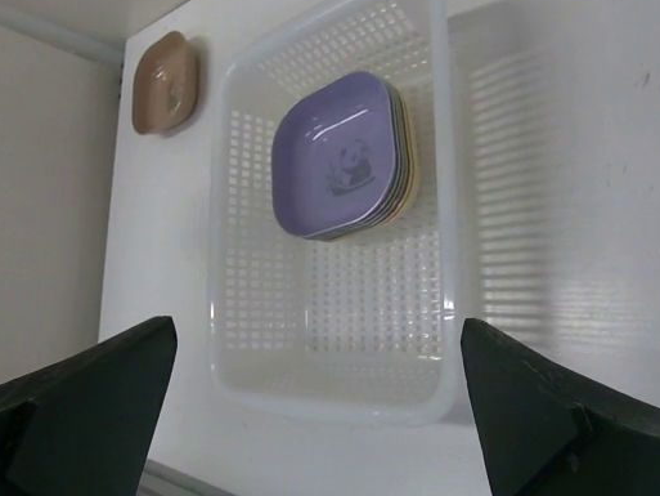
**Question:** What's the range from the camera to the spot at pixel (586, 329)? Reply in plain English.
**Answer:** The depth of the spot at pixel (586, 329) is 37 cm.

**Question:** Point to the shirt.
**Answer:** The camera can't see the shirt from here.

